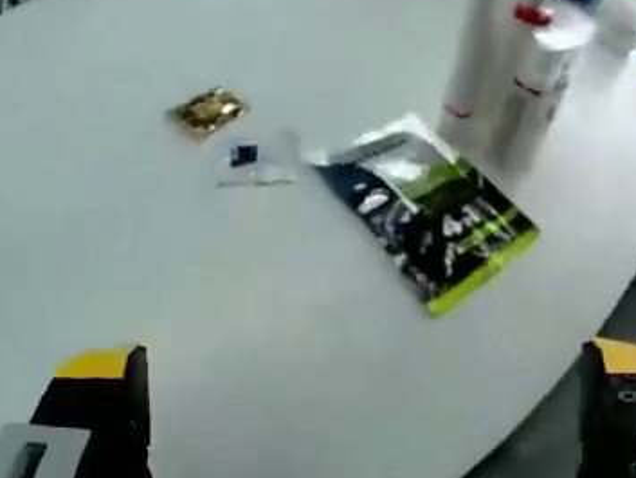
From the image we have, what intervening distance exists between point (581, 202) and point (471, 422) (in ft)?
0.745

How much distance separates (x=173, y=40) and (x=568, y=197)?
1.658 feet

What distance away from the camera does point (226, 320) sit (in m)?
0.225

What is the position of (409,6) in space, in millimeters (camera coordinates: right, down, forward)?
(150, -386, 538)

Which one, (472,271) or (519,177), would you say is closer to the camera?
(472,271)

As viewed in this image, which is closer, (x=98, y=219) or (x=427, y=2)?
(x=98, y=219)

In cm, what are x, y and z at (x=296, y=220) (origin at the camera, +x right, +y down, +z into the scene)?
(-1.5, -1.3, 27.0)

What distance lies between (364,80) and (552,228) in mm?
246

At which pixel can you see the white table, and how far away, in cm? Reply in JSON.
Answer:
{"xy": [154, 284], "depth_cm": 23.6}

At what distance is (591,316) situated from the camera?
0.222 meters

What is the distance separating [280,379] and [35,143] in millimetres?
345

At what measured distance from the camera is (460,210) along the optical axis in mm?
275

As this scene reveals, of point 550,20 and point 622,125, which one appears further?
point 622,125

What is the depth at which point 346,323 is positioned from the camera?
0.741ft

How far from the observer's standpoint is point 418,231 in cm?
26.3

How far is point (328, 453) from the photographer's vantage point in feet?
0.594

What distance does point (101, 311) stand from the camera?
22.1cm

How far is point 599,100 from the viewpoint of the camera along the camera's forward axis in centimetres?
40.5
